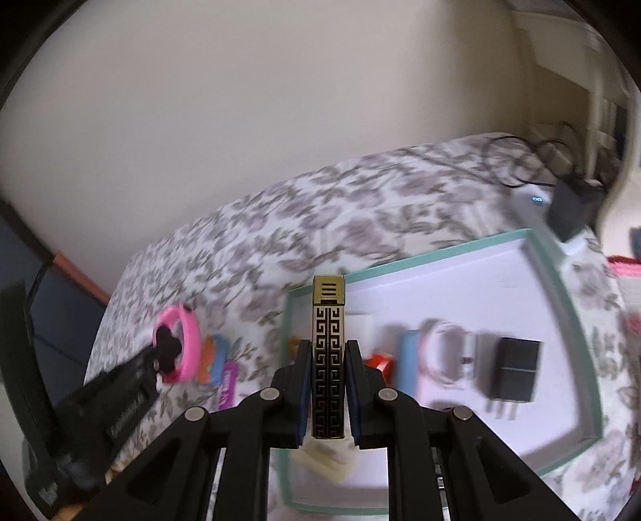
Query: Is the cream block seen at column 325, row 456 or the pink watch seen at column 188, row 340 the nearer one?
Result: pink watch
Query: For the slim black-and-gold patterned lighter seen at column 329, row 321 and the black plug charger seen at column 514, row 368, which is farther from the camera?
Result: black plug charger
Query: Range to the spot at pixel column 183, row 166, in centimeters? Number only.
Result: 49.6
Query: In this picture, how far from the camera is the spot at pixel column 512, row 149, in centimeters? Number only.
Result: 29.8
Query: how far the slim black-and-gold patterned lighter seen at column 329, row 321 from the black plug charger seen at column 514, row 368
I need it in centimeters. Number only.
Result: 15.7
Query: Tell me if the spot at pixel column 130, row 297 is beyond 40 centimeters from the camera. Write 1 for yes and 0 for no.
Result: 1
